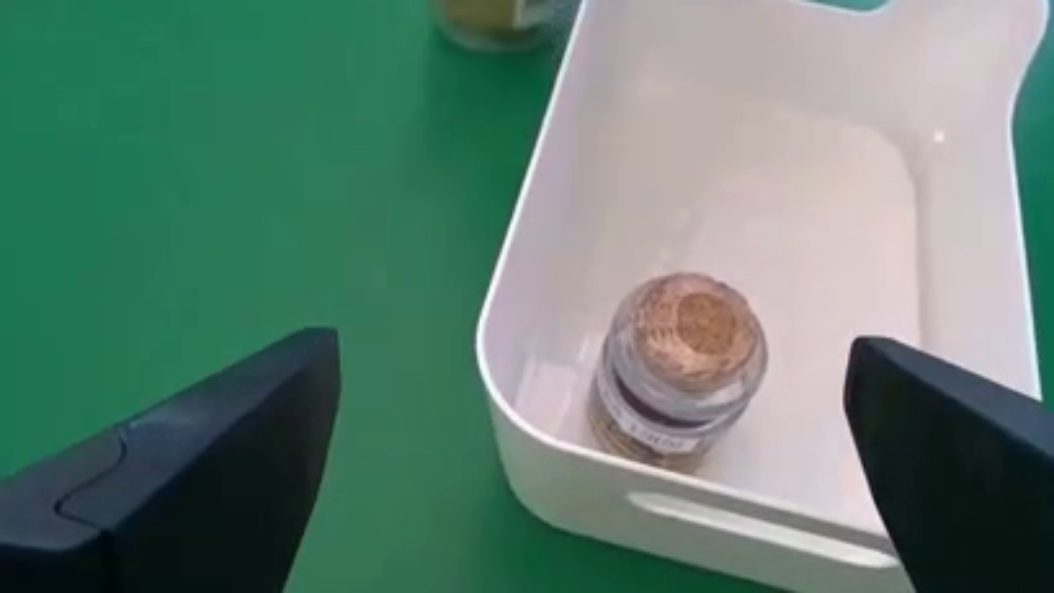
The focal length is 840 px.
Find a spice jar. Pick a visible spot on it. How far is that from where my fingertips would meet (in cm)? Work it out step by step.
Where the fingertips would meet: pixel (595, 371), depth ≈ 11.0 cm
Spice jar: pixel (684, 349), depth ≈ 20.2 cm
Forward = object depth - fingertip depth = 20.2 - 11.0 = 9.2 cm
Right of the fingertips ≈ 3.0 cm
Down from the fingertips ≈ 1.1 cm
Straight-line distance = √(forward² + right² + down²) = √(9.2² + 3.0² + 1.1²) = 9.7 cm
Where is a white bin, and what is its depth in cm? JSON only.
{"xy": [776, 153], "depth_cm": 31.5}
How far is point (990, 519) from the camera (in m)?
0.078
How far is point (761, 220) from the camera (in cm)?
29.9
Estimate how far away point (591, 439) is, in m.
0.250
